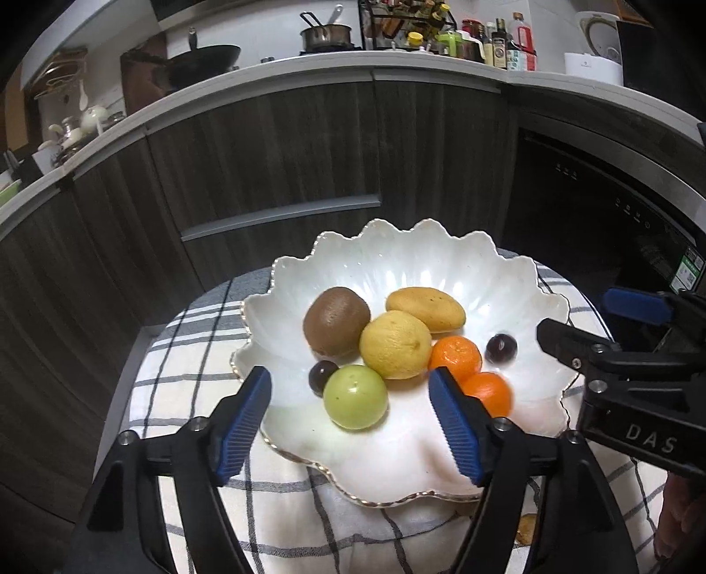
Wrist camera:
From the viewpoint of this photo, the scalloped white bowl at (441, 261) is 29.7 centimetres away.
Of pixel (309, 401) and pixel (302, 513), the one farther from the camera is pixel (309, 401).
In this image, the depth of pixel (301, 236) is roughly 74.2 centimetres.
In camera coordinates, pixel (232, 266) has a depth of 77.7 centimetres.
Going straight from the scalloped white bowl at (441, 261) to pixel (225, 113) covers 60.0 centimetres.
Checking pixel (225, 113) against pixel (487, 213), the one with less depth is pixel (225, 113).
Measured in 3D, the distance from pixel (309, 401) to pixel (487, 213) is 80.1 centimetres.
